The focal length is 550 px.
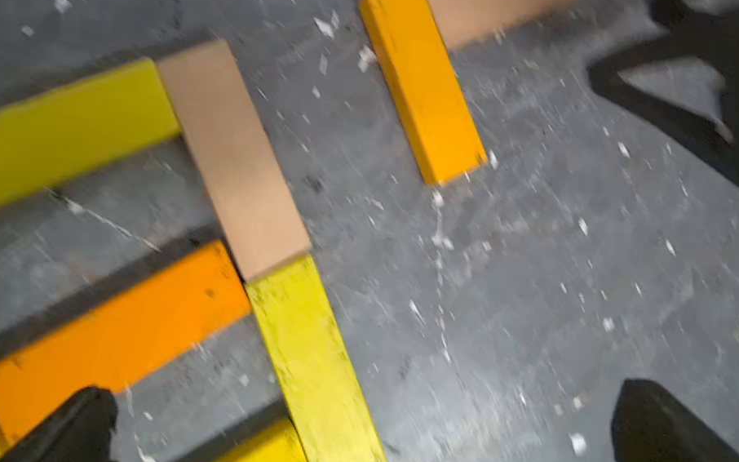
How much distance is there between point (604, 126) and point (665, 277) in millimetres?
83

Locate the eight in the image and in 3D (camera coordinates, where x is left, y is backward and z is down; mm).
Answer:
(121, 326), at (89, -206, 30)

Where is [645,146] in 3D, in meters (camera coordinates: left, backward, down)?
(-0.156, -0.307, -0.046)

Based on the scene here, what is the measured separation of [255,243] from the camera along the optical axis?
22.1cm

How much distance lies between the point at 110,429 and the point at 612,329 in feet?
0.844

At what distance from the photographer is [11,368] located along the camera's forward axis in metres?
0.195

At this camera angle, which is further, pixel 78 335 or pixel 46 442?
pixel 78 335

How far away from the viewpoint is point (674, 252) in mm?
312

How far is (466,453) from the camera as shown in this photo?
0.878ft

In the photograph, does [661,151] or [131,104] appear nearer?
[131,104]

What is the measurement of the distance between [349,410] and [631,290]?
0.165 m

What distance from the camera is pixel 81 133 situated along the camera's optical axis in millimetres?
199

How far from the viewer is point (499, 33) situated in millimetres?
276

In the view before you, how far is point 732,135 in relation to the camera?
7.60 inches

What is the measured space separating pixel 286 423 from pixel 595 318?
0.531 feet

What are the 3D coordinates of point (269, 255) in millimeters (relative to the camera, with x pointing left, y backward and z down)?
(40, -223, 7)

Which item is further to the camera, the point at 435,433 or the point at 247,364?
the point at 435,433

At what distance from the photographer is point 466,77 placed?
0.883ft
